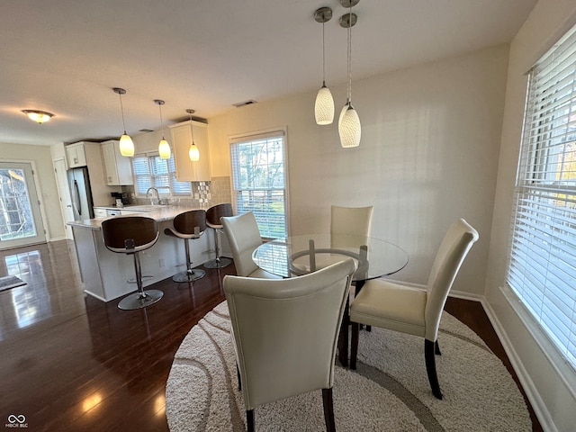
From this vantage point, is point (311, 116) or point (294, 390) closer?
point (294, 390)

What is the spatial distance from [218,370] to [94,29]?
258cm

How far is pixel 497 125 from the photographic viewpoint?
2172 mm

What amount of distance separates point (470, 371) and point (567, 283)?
83 centimetres

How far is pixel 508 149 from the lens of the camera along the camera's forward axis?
2.02m

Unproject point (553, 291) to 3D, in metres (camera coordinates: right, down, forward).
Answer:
(1.48, 0.42, 1.30)

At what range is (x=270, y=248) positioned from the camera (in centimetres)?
229

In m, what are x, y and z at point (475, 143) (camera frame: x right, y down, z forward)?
(1.82, -0.70, 2.27)

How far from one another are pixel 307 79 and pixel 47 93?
118 inches

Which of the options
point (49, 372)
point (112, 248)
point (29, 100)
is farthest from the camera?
point (29, 100)

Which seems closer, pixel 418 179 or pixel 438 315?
pixel 438 315

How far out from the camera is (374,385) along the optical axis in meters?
1.50

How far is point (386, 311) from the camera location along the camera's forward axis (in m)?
1.48

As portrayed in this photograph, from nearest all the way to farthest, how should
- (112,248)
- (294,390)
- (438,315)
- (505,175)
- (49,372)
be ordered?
(294,390) < (438,315) < (49,372) < (505,175) < (112,248)

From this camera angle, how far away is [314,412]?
134cm

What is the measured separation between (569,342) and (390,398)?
94 cm

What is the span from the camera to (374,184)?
9.06ft

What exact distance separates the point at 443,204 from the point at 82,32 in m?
3.43

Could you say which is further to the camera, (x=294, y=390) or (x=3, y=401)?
(x=3, y=401)

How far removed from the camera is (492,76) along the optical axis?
2133mm

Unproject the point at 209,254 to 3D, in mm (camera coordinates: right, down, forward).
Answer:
(-1335, 649, 3967)

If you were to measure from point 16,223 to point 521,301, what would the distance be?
28.9 ft

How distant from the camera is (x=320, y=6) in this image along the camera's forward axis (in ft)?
5.08
